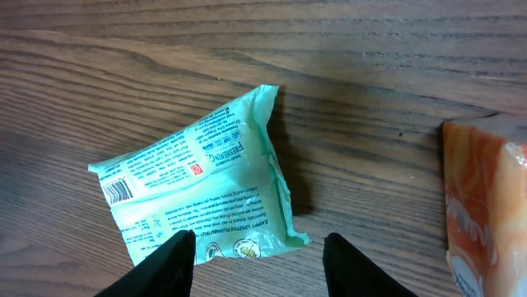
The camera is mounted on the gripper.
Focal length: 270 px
**Question:** Is the tool tip left of the orange pack located at x=486, y=205? (Y/N)
**Answer:** Y

**Question:** Along the approach axis, how far is the mint-green packet located at x=198, y=186 ahead of the jaws? [meters] Tell me briefly.
**Answer:** The mint-green packet located at x=198, y=186: 0.041 meters.

**Question:** How much lateral travel brings the tool tip in line with the mint-green packet located at x=198, y=186? [meters] Tell me briefly.
**Answer:** Maybe 0.031 meters to the left.

**Question:** State the up/down offset of the orange pack located at x=486, y=205 from the gripper's pointing line in the tool frame. [meters] Tell me briefly.
**Answer:** Just 0.021 meters up.

